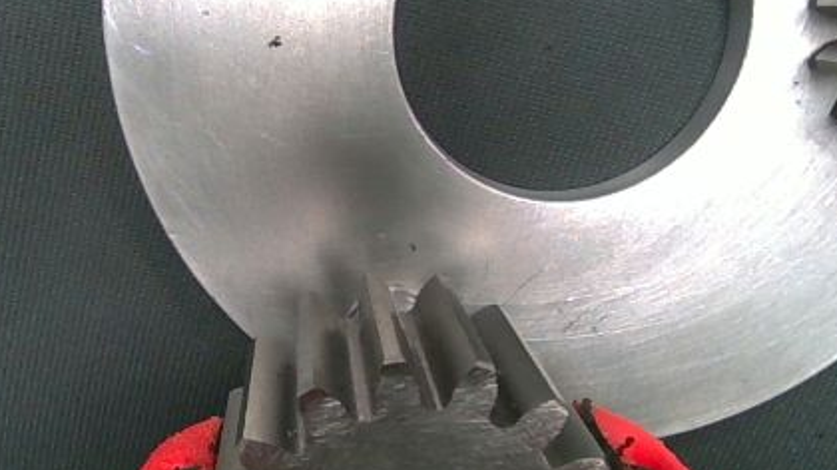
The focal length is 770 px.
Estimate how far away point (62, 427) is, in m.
0.142
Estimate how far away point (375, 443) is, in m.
0.075
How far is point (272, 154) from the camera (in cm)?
11.7
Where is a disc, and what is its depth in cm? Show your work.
Location: (287, 140)
Edges: (116, 98), (834, 98)
Apparent span = 834 - 116 = 718 px
Actual span ≈ 10.4 cm
Distance from the camera = focal length × actual span / apparent span = 770 × 10.4 / 718 = 11.2 cm
